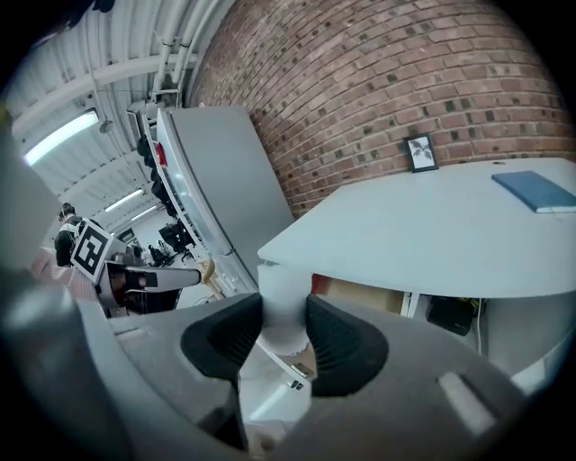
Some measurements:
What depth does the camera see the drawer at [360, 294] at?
35 centimeters from the camera.
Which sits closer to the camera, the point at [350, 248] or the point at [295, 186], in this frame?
That's the point at [350, 248].
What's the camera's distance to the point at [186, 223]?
Maybe 94 centimeters.
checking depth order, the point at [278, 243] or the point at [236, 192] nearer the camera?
The closer one is the point at [278, 243].
